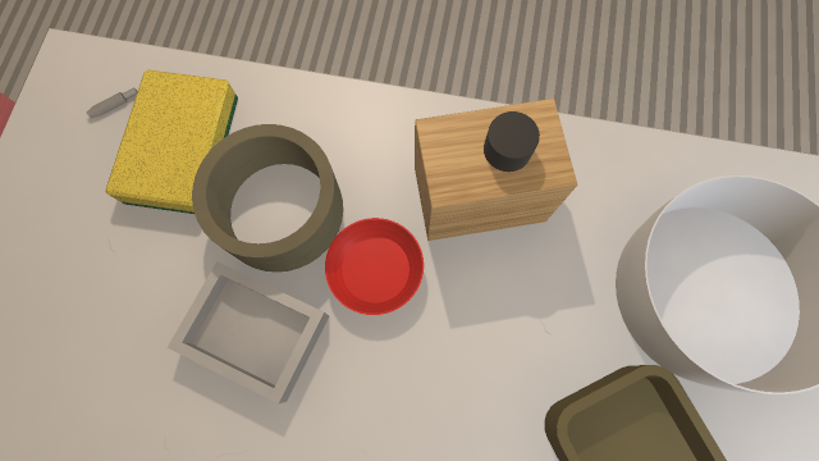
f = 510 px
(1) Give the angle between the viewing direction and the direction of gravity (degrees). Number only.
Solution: 16
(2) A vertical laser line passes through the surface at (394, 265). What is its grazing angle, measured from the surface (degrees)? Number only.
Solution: 90
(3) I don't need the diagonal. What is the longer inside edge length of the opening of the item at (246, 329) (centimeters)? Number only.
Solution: 6.9
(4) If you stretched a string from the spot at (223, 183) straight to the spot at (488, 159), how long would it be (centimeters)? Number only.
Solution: 18.9
